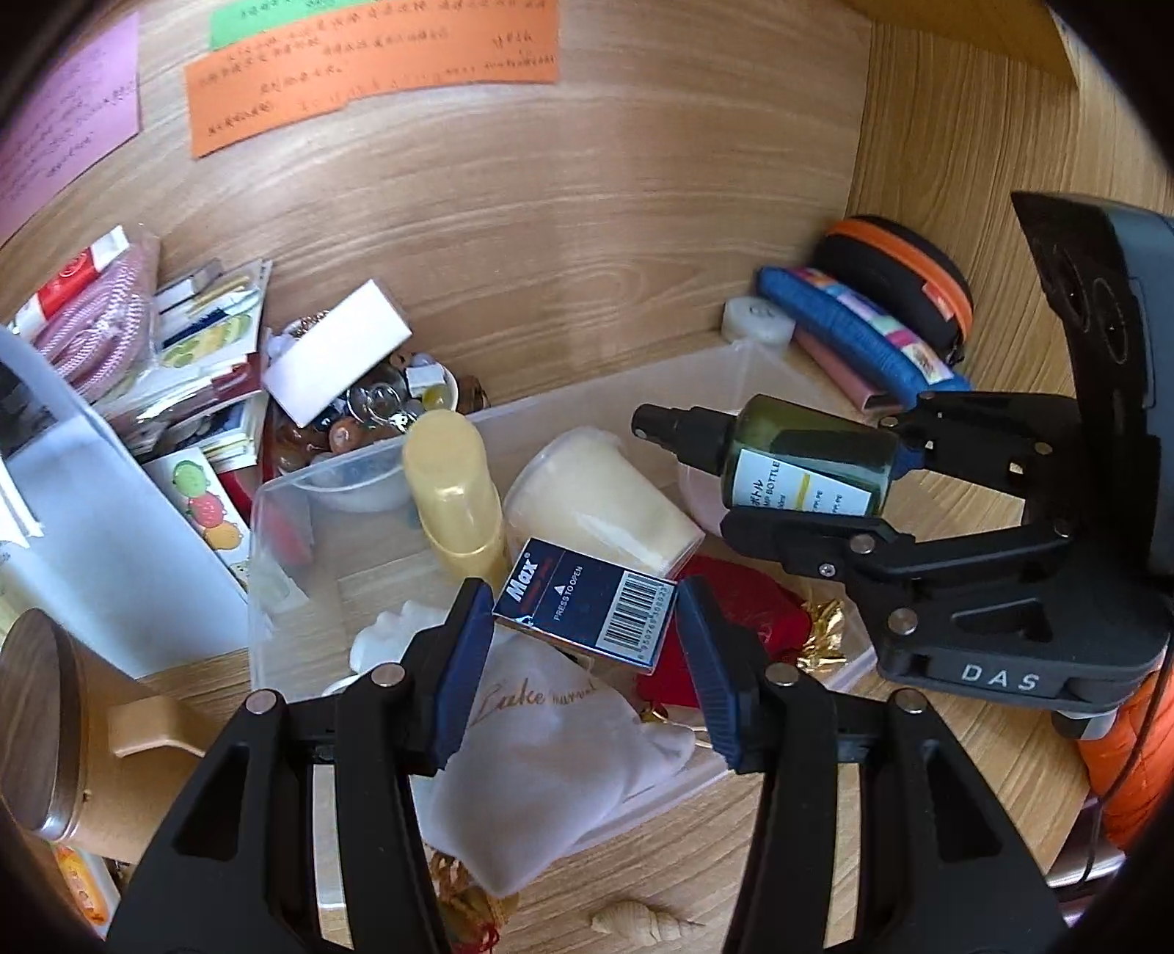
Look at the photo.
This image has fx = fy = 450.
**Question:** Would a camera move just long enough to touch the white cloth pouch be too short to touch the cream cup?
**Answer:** Yes.

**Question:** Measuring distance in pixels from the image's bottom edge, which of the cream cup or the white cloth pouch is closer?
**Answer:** The white cloth pouch.

